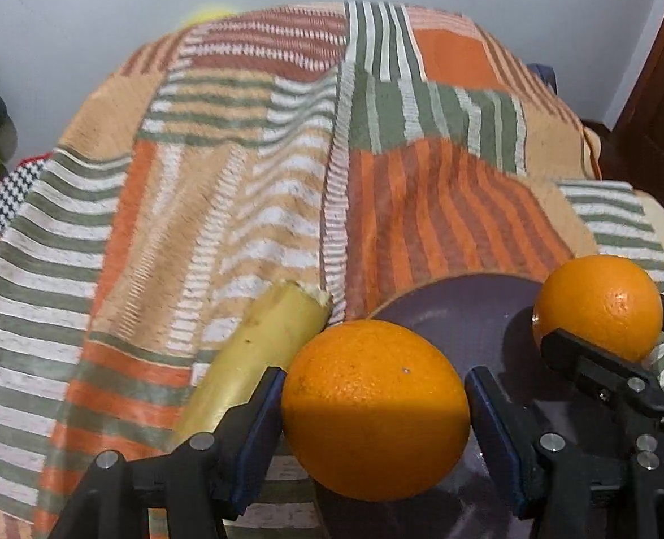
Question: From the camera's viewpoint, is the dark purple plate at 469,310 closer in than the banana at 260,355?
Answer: no

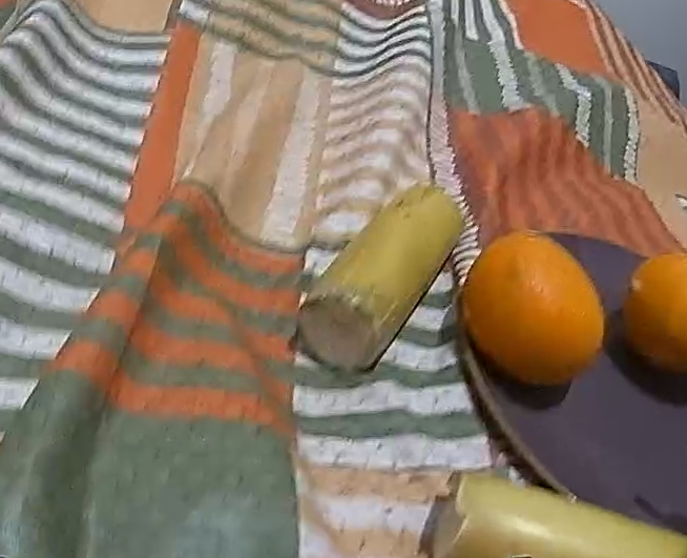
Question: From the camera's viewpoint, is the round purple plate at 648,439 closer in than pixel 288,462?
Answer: no

